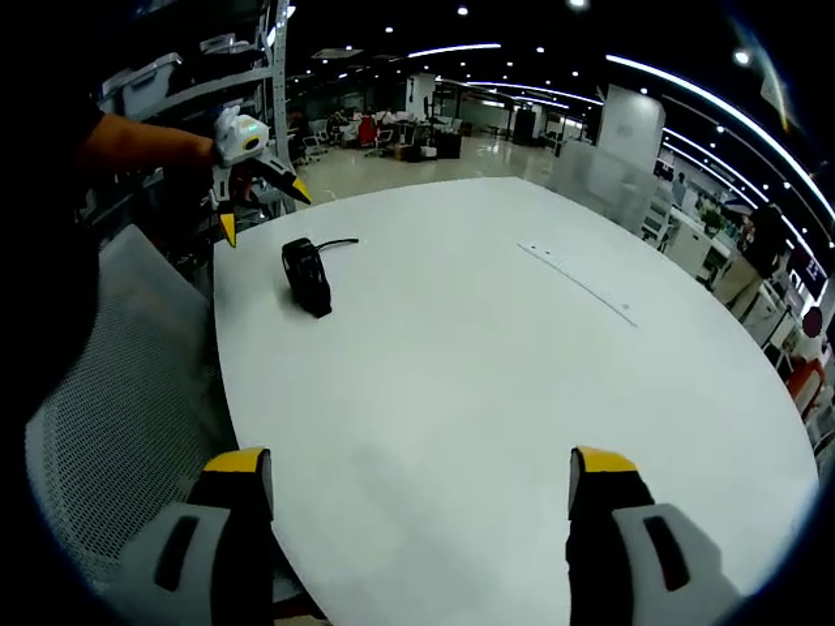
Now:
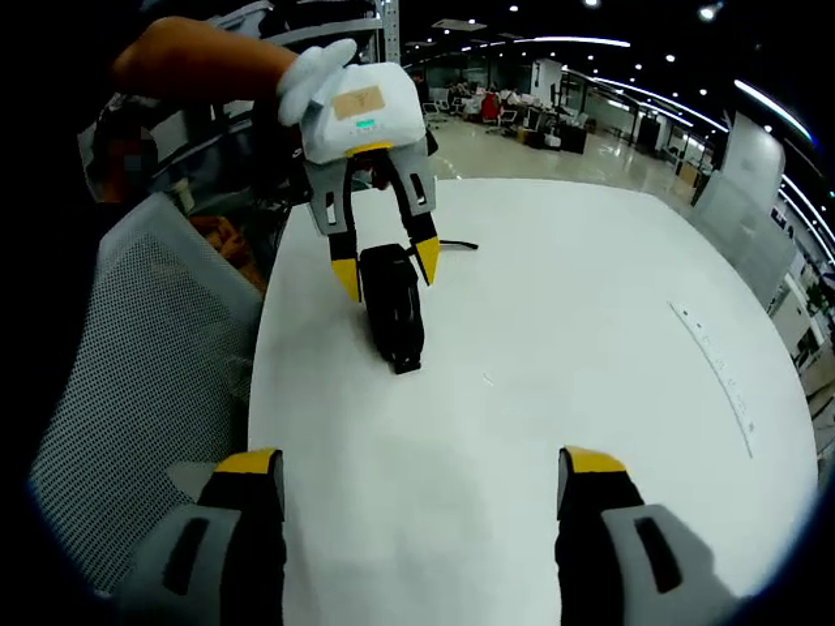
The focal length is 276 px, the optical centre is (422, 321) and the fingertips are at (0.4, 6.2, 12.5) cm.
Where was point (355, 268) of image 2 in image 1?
[281, 258]
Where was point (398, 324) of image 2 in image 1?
[312, 281]
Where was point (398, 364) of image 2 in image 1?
[316, 313]
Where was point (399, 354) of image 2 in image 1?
[318, 303]
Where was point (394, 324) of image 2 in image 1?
[309, 281]
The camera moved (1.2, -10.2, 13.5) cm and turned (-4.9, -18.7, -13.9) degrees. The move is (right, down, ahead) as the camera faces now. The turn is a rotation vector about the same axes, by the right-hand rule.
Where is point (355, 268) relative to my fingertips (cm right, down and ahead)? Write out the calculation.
Same point in image 1: (281, 258)
Lens distortion: too large to triangulate
Depth ≈ 21.5 cm
Right of the camera ≈ -5.4 cm
Down from the camera ≈ -4.3 cm
Offset = (right, down, depth) - fingertips = (-5.4, -4.3, 21.5) - (0.4, 6.2, 12.5) = (-5.8, -10.5, 9.0) cm
Is that point where the fingertips would close? no
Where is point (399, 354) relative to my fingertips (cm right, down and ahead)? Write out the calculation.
Same point in image 1: (318, 303)
Lens distortion: small
Without the rotation = (318, 303) rotated by (4.9, 18.7, 13.9) degrees = (421, 268)
Disparity in y = 268 - 354 = -86 px
Pixels from centre = 268 - 321 = -53 px
Depth = (focal length × move down - pixels from centre × move ahead) / disparity = (276 × (-10.2) - (-53) × 13.5) / (-86) = (-2815.2 - (-715.5)) / (-86) = -2099.7 / (-86) = 24.4 cm
Right of the camera = (x - centre x) × depth / focal length = (399 - 422) × 24.4 / 276 = -2.0 cm
Down from the camera = (y - centre y) × depth / focal length = (354 - 321) × 24.4 / 276 = 2.9 cm
Offset = (right, down, depth) - fingertips = (-2.0, 2.9, 24.4) - (0.4, 6.2, 12.5) = (-2.4, -3.3, 11.9) cm
Is that point where the fingertips would close? no
